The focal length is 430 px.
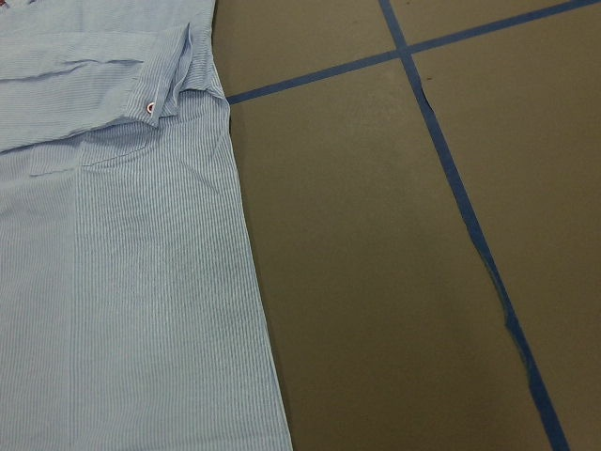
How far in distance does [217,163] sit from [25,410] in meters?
0.243

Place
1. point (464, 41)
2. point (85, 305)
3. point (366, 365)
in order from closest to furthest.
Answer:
1. point (366, 365)
2. point (85, 305)
3. point (464, 41)

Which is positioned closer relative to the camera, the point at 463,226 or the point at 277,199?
the point at 463,226

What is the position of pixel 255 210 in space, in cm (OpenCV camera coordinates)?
(-3.8, -1.1, 36.1)

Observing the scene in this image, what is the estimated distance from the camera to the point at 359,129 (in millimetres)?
376

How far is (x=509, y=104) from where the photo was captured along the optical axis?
361 mm

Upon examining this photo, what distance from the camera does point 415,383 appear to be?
0.291 meters

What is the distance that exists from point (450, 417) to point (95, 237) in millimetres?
310

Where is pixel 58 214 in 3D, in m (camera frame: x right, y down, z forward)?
(-0.216, -0.008, 0.385)

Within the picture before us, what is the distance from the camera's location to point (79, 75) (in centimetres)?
44.9

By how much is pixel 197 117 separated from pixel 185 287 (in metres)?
0.163

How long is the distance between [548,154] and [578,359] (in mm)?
154

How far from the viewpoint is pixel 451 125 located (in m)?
0.363

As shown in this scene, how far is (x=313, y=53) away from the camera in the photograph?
41.7 centimetres

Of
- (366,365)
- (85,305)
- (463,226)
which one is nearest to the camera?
(366,365)

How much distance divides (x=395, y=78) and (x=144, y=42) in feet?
0.861

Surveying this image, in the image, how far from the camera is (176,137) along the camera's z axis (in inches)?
15.85

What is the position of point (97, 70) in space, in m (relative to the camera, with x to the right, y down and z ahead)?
(-0.211, -0.158, 0.447)

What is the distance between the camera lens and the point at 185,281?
344mm

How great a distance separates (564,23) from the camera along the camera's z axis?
1.261ft

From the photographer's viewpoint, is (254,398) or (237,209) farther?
(237,209)

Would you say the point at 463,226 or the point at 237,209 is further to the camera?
the point at 237,209

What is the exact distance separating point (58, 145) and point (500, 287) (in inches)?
16.08
